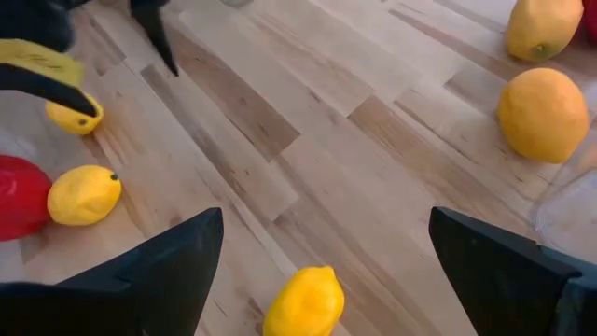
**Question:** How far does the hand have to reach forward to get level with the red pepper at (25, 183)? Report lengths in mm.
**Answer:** 164 mm.

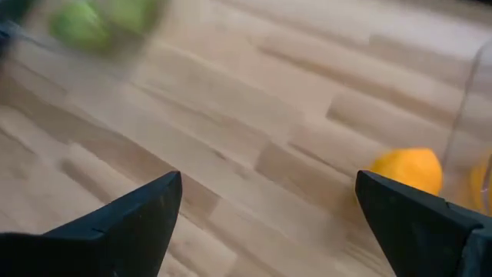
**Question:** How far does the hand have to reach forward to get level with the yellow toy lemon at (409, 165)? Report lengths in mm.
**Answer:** 98 mm.

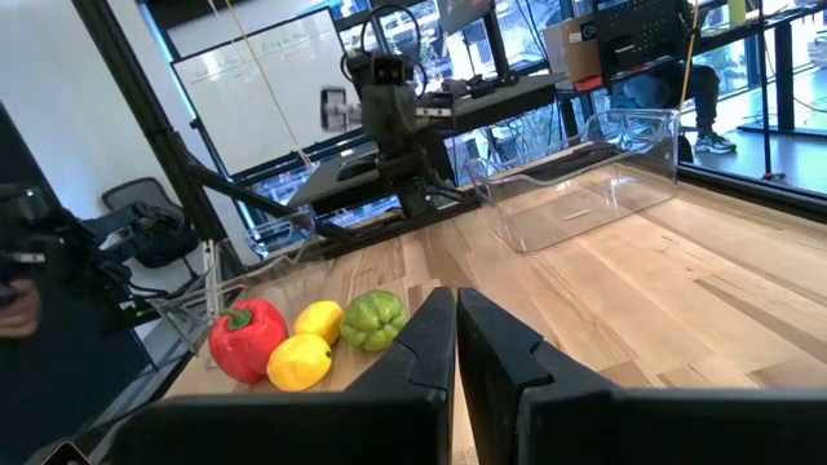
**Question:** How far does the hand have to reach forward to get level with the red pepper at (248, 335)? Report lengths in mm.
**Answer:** 274 mm.

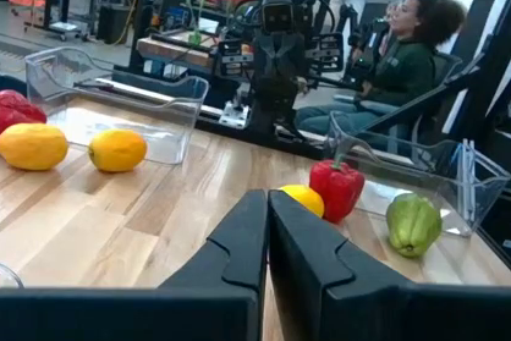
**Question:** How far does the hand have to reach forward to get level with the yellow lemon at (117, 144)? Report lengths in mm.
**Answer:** 378 mm.

